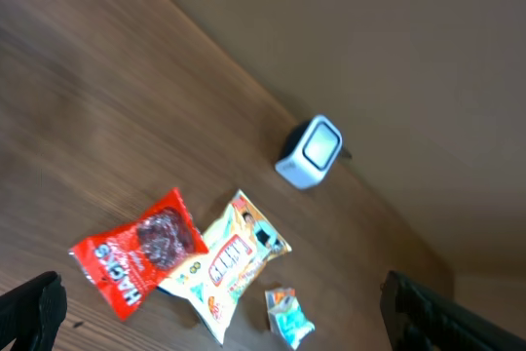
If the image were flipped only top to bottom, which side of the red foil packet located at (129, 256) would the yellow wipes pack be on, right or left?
right

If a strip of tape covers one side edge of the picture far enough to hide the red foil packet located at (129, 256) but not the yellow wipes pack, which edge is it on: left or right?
left

